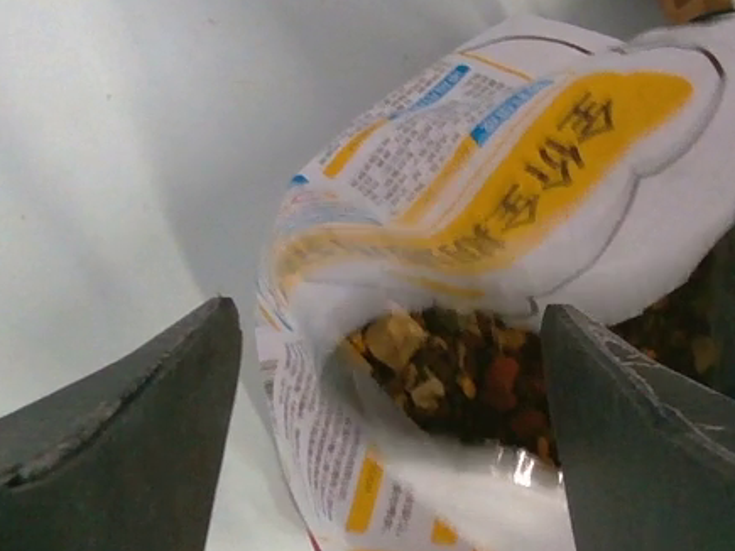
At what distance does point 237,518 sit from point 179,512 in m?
0.339

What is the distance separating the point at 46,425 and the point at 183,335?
36mm

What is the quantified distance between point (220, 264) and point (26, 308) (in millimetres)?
114

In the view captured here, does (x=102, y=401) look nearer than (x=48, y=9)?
Yes

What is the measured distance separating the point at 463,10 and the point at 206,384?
1.237ft

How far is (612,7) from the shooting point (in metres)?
0.449

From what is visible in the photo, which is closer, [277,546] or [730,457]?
[730,457]

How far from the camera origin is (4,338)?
43.0 cm

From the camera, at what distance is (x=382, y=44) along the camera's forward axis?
44.3 centimetres

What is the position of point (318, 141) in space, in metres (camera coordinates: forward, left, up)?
(0.439, 0.029, 0.082)

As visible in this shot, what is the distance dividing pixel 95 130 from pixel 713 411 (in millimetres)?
413

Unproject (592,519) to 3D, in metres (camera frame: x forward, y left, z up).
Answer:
(0.118, -0.036, -0.039)

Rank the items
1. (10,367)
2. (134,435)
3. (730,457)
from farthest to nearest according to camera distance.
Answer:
(10,367) > (134,435) > (730,457)

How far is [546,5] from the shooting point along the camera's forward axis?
1.468ft

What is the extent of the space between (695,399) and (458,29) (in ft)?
1.277

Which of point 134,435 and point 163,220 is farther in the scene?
point 163,220

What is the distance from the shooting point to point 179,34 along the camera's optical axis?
1.433 feet

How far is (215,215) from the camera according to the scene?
436 millimetres

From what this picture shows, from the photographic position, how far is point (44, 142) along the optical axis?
1.418ft

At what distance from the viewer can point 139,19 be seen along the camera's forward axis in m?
0.436

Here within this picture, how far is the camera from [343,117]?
441 mm

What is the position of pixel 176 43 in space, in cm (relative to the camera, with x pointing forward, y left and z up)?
(43.7, 11.6, 14.1)

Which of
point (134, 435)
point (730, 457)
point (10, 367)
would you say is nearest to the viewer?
point (730, 457)
